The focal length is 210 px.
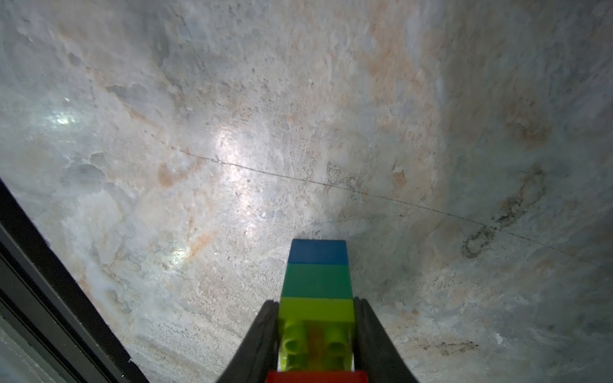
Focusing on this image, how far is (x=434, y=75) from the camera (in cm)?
8.9

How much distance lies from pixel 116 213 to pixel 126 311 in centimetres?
8.2

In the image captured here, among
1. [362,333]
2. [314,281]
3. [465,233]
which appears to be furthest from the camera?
[465,233]

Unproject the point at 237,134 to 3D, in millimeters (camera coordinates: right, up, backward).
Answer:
(-34, 24, -101)

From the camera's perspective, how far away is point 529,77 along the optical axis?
0.09 metres

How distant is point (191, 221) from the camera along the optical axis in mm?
123

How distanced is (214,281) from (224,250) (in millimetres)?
28

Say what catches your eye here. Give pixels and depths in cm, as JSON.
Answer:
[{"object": "tabletop", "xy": [232, 132], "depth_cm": 10.1}]

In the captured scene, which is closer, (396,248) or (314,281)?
(314,281)

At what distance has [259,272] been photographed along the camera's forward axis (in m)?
0.14

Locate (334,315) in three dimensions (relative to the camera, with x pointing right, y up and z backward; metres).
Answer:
(0.009, -0.045, -0.083)

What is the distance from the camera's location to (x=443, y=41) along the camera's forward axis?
0.08 metres

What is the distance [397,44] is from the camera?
0.09 metres

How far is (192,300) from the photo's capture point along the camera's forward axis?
149 millimetres

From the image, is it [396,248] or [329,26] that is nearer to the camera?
[329,26]

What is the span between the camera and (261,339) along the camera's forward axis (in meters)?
0.07

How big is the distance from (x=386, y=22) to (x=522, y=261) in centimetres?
14.6

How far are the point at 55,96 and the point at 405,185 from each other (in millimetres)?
168
